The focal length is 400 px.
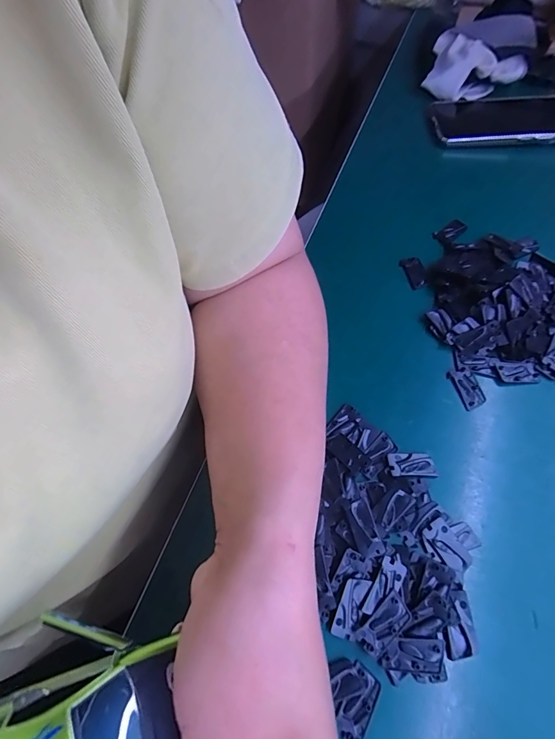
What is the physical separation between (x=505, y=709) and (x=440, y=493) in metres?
0.116

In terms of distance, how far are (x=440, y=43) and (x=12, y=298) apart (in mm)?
575

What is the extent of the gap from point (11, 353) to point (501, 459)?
0.299 m

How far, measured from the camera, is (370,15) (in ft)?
2.297

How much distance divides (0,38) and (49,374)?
10.7 cm

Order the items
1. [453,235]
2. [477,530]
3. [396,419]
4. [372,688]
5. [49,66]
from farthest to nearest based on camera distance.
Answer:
1. [453,235]
2. [396,419]
3. [477,530]
4. [372,688]
5. [49,66]

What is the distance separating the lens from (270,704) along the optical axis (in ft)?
0.451

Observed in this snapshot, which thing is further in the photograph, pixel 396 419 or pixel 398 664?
pixel 396 419

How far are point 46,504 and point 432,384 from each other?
26.5 cm

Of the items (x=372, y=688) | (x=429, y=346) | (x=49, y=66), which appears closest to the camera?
(x=49, y=66)

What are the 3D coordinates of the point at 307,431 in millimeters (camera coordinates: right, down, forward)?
(15, 32, 202)

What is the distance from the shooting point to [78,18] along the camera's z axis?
0.114 meters

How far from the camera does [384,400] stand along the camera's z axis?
0.988ft

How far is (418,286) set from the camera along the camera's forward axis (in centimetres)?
35.6

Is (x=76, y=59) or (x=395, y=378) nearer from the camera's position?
(x=76, y=59)

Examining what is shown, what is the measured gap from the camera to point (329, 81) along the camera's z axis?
0.828 metres

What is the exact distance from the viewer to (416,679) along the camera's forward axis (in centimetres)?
22.2

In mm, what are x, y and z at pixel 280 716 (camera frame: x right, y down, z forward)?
(1, 120, 137)

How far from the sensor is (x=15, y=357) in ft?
0.489

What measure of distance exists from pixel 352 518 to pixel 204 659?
134 mm

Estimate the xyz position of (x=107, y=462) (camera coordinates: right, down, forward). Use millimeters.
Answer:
(-83, 45, 193)

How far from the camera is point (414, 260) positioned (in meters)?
0.363

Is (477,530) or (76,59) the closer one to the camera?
(76,59)
